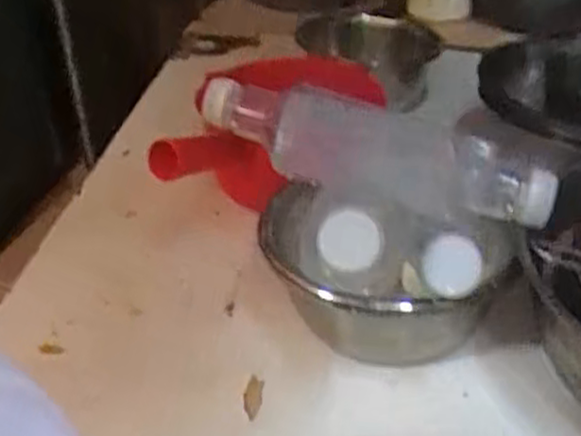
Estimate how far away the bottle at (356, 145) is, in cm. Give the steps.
Opposite edges: (201, 105), (556, 202)
Actual size ≈ 28.5 cm
Apparent size = √((556 - 201)² + (202 - 105)²) = 368 px
Focal length ≈ 760 px
Distance = focal length · actual size / apparent size = 760 · 28.5 / 368 = 58.9 cm
